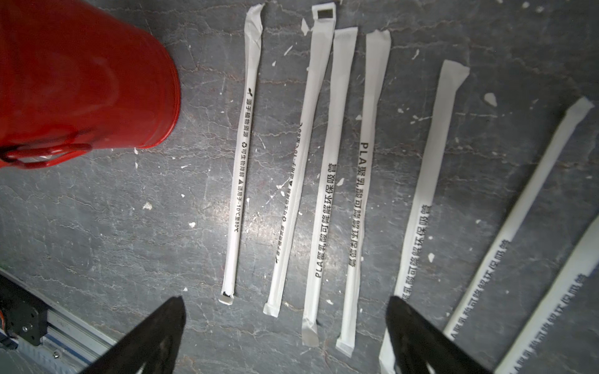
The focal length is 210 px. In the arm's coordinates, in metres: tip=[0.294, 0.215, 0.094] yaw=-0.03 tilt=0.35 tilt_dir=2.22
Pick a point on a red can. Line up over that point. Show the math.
Red can: at (90, 88)
Spot straight below the gripper: (312, 234)
Offset right in the picture ~ -0.117 m
Offset up in the picture ~ 0.095 m
Picture right, in the arm's axes = (cos(yaw), sin(yaw)) = (cos(-0.03), sin(-0.03)) = (1.000, -0.030)
Picture up, in the arm's axes = (-sin(yaw), cos(yaw)) = (0.030, 1.000)
Move = offset right * picture right + offset up * picture up = -0.117 * (1.000, -0.030) + 0.095 * (0.030, 1.000) = (-0.114, 0.099) m
Target = tip + move = (0.294, 0.215) + (-0.114, 0.099) = (0.180, 0.314) m
Distance to move = sqrt((-0.114)**2 + 0.099**2) = 0.151 m
Lined up to begin with (within 0.02 m)? 0.151 >= 0.02, so no
